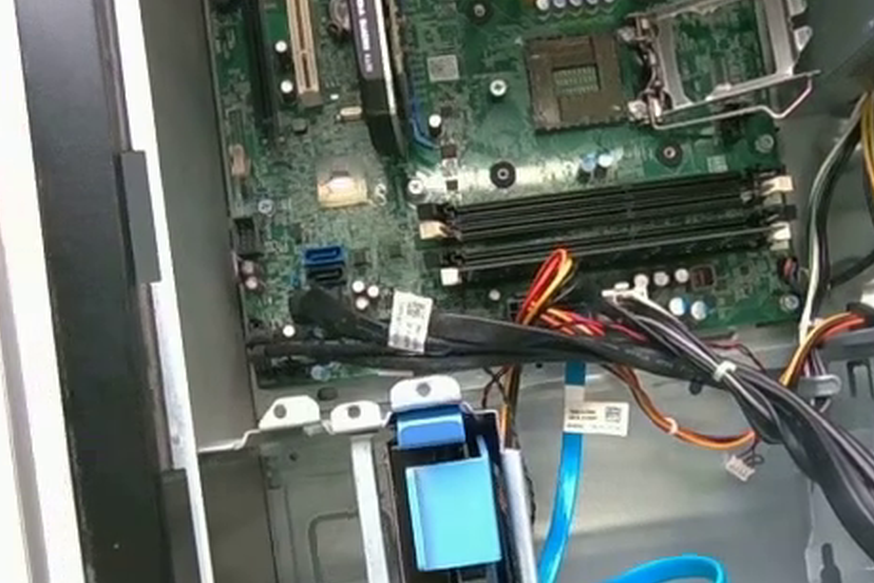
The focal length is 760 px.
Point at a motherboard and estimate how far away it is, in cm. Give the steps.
Pixel: (458, 97)
Opposite edges: (221, 128), (776, 128)
Apparent size = 776 - 221 = 555 px
Real size ~ 24.6 cm
Distance from the camera = focal length * real size / apparent size = 760 * 24.6 / 555 = 33.7 cm
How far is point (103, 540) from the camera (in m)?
0.170
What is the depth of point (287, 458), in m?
0.340
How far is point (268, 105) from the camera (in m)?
0.323
